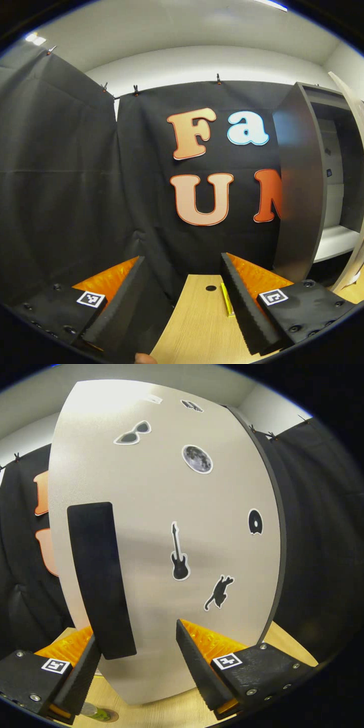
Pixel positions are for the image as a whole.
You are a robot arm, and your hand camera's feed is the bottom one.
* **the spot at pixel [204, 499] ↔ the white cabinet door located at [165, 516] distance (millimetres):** 47
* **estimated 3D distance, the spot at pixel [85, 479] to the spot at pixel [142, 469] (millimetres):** 47
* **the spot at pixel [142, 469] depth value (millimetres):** 117
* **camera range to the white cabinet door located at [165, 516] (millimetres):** 130
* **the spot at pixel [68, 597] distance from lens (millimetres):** 96
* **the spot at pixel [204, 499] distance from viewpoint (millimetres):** 149
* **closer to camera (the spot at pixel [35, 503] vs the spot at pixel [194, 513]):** spot at pixel [194, 513]
